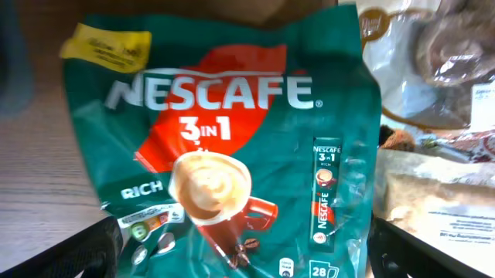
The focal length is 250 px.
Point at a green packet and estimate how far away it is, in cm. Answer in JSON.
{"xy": [226, 111], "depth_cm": 14.8}
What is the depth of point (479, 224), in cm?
19.5
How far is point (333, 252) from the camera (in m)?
0.16
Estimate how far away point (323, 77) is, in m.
0.15
